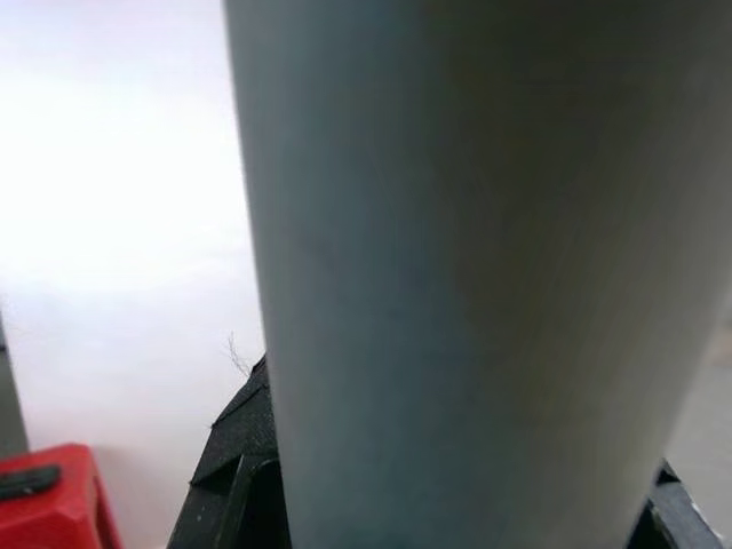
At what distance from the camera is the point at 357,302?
5.0 centimetres

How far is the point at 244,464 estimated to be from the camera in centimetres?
6.4

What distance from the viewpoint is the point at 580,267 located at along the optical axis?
0.150ft

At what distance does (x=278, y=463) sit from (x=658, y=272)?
5.2 cm

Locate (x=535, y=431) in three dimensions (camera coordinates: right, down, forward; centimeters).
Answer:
(1.8, 1.8, 5.0)

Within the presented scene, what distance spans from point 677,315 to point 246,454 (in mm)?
57

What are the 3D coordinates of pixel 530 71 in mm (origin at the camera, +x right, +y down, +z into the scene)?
(15, -18, 42)

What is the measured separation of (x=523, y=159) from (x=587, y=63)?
0.010 meters

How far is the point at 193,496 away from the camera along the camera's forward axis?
0.067 meters

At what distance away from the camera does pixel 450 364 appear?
48 mm

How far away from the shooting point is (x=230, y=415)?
0.266ft

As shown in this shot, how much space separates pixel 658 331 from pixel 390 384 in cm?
2.9

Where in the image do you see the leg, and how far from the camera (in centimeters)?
(458, 263), 4.6 centimeters

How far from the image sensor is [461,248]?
4.6 cm

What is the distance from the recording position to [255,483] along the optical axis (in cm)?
6.3
